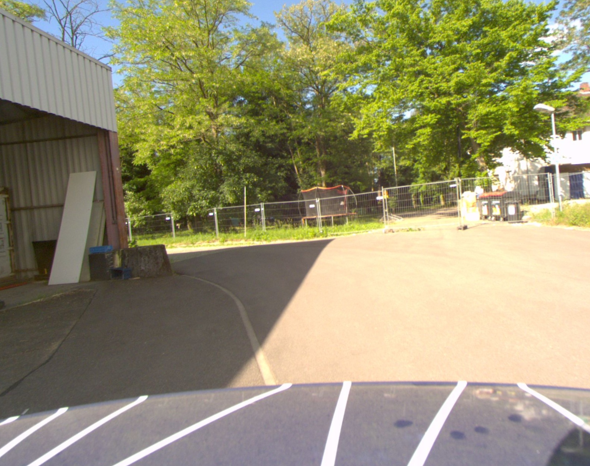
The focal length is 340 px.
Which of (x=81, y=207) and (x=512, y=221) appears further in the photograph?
(x=512, y=221)

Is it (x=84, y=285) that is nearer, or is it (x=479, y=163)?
(x=84, y=285)

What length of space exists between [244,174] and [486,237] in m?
14.3

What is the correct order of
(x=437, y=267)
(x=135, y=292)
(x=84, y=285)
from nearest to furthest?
(x=437, y=267), (x=135, y=292), (x=84, y=285)

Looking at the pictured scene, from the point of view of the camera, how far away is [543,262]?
20.2ft

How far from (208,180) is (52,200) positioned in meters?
12.1

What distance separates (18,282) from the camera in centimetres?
1085

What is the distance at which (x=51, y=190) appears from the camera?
10.4 meters

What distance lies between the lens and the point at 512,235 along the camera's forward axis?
32.8ft

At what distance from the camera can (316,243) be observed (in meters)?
15.1

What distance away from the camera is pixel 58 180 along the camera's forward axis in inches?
410

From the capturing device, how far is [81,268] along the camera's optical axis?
9550 mm

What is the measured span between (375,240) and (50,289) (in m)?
9.75

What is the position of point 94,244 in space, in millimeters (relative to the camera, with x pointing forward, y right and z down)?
(9695, -4945, 259)

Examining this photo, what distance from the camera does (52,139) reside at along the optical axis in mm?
10319

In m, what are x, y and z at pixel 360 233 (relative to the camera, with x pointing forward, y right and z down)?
(17.02, 3.50, 0.03)

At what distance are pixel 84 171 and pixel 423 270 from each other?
921 cm

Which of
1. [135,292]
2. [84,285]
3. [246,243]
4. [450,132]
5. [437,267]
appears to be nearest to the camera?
[437,267]

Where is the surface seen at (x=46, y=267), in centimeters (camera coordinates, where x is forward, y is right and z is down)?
(1046, -648, 89)

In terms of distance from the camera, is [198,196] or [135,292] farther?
[198,196]

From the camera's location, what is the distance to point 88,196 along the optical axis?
10060mm

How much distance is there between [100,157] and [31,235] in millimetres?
2966

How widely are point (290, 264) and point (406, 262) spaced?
362cm
